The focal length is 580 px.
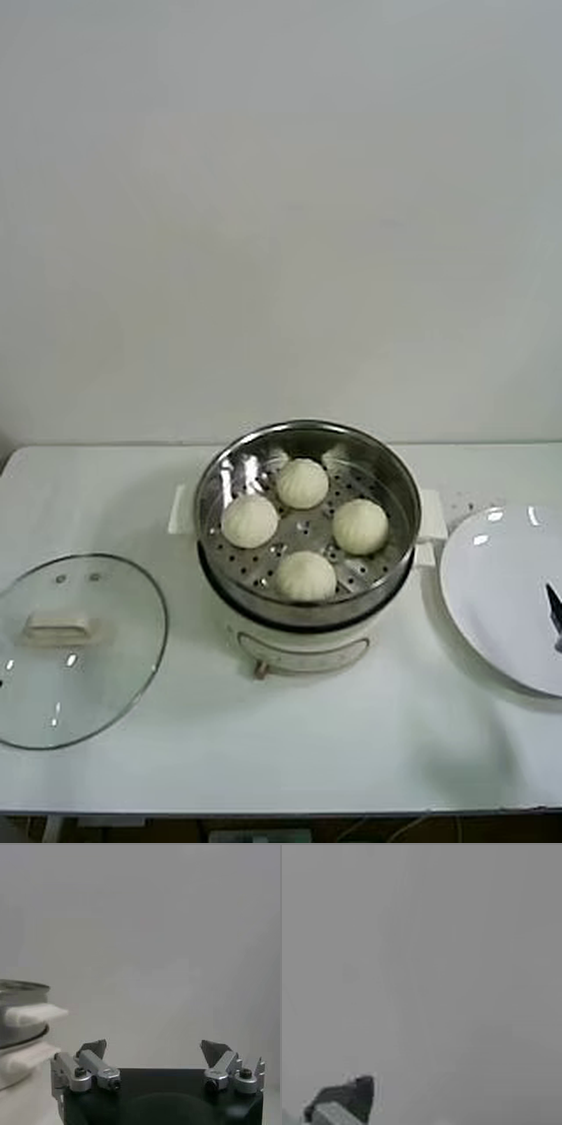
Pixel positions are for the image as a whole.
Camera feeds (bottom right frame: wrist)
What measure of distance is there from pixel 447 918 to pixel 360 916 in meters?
0.105

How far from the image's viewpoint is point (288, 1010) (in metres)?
0.750

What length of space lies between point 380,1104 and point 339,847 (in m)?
0.324

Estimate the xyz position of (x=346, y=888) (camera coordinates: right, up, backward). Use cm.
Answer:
(-8.8, 11.5, -69.2)

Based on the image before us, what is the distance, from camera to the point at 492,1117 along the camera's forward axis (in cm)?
72.9

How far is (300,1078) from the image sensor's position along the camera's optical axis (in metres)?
0.771

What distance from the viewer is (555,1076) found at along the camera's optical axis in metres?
0.700

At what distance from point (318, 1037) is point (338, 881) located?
199 millimetres

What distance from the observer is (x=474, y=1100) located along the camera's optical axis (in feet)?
2.392

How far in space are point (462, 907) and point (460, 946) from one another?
4.6 centimetres

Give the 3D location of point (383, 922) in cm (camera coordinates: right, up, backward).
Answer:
(-4.4, 7.5, -69.5)

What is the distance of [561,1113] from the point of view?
0.709m

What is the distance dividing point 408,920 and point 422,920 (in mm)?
17

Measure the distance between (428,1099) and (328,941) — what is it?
0.231 meters

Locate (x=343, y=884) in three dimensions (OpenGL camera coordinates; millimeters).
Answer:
(-92, 119, -692)

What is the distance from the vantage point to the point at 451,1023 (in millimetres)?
711

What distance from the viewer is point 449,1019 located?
710 mm

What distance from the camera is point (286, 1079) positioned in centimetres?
77.5
